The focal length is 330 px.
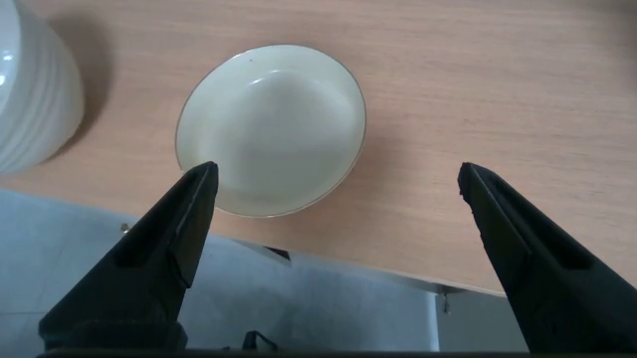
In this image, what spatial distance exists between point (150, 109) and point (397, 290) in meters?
0.802

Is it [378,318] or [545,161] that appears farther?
[378,318]

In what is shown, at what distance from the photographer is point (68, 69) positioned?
0.237m

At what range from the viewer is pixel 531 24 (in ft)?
0.818

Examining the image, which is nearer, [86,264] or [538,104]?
[538,104]

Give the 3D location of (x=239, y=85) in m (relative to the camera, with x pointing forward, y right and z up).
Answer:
(0.251, -0.060, 0.072)

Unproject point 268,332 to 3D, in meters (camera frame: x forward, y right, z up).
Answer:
(0.896, -0.135, -0.425)

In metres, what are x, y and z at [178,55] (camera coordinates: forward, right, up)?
(0.273, -0.116, 0.104)

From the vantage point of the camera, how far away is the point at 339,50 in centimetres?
25.6

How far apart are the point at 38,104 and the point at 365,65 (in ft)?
0.759

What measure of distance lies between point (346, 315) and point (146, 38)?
2.641 ft

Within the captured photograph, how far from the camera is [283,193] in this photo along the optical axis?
8.40 inches

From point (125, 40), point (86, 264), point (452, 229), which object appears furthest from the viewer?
point (86, 264)

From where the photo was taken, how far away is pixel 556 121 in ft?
0.702

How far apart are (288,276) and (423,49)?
800 mm

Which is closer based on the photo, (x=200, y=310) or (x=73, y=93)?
(x=73, y=93)

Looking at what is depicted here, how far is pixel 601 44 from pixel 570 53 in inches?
0.92

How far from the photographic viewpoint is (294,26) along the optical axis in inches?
10.66

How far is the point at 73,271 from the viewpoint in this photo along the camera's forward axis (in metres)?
0.727

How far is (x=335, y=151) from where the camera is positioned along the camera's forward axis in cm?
22.0

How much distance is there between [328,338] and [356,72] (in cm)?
80.2

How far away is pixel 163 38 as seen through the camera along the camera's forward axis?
0.283 metres

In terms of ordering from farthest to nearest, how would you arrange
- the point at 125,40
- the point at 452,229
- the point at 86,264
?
1. the point at 86,264
2. the point at 125,40
3. the point at 452,229
